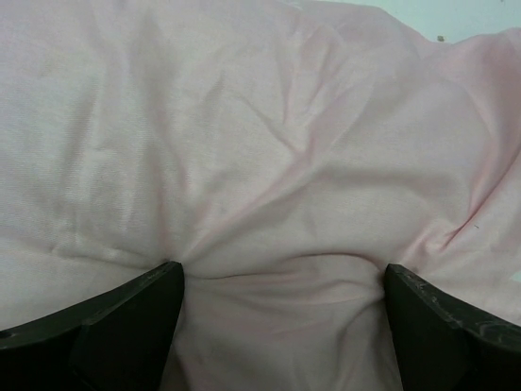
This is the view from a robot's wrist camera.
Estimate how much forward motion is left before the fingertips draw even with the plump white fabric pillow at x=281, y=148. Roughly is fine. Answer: 0.03 metres
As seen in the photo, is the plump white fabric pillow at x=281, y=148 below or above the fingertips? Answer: above
